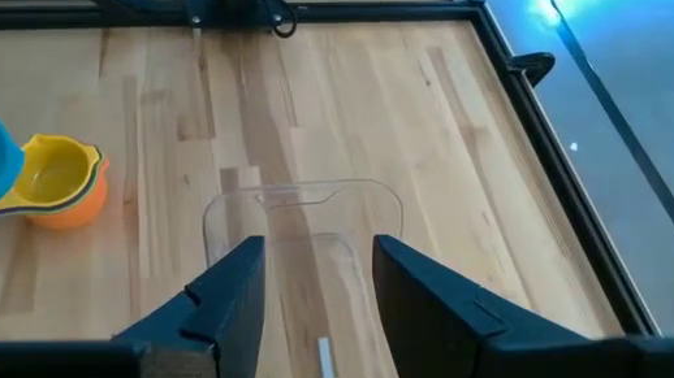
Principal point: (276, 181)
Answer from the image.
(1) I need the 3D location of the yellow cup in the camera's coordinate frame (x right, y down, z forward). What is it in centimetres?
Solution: -21.3, 1.3, 39.6
